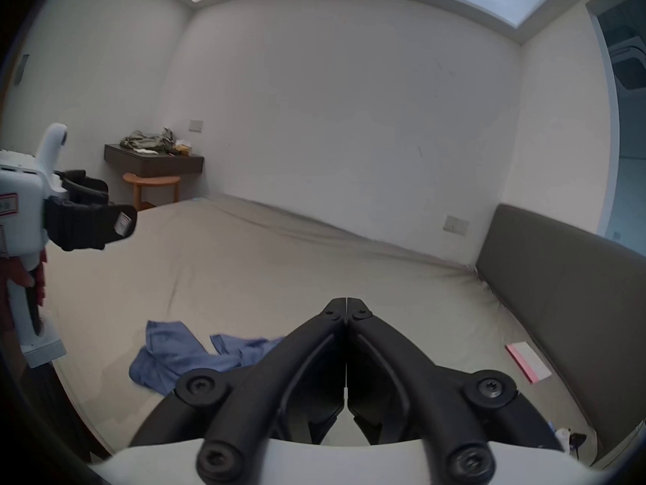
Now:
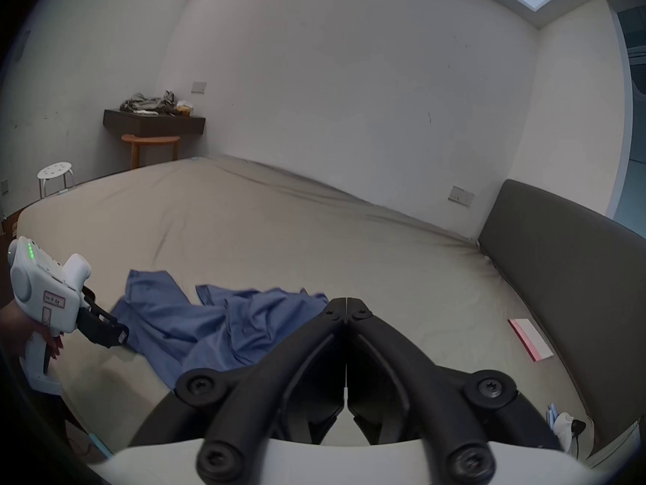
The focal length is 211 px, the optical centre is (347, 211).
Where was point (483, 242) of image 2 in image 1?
[480, 267]
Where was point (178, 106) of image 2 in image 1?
[177, 145]
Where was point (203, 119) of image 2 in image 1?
[202, 159]
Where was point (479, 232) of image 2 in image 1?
[476, 258]
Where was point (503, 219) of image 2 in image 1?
[498, 244]
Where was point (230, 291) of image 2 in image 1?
[242, 340]
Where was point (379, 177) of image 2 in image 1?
[375, 213]
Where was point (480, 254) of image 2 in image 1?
[478, 280]
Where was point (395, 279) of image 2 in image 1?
[393, 317]
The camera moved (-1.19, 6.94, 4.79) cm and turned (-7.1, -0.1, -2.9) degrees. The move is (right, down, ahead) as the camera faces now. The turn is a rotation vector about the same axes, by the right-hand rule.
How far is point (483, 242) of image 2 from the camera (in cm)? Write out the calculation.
Same point in image 1: (480, 267)
Lens distortion: too large to triangulate
Depth by eye ≈ 121.5 cm
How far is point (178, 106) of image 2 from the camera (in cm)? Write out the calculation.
Same point in image 1: (177, 145)
Lens distortion: too large to triangulate
Depth by eye ≈ 114.5 cm
